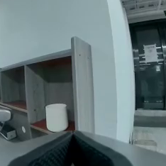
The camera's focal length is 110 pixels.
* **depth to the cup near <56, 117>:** 39.1 centimetres
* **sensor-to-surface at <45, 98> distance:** 52.4 centimetres
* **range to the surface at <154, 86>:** 267.9 centimetres
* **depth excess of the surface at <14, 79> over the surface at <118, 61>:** 20.3 centimetres
